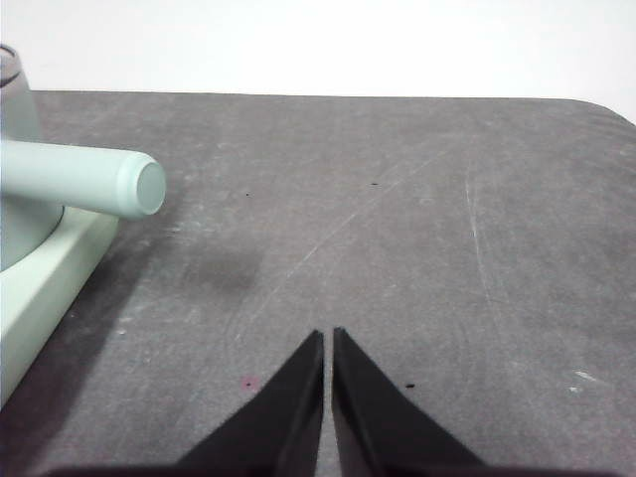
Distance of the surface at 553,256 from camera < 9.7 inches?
no

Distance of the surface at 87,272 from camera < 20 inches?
yes

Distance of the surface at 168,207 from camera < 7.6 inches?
no

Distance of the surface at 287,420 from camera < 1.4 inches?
no

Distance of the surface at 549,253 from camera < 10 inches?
no

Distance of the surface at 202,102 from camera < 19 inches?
no

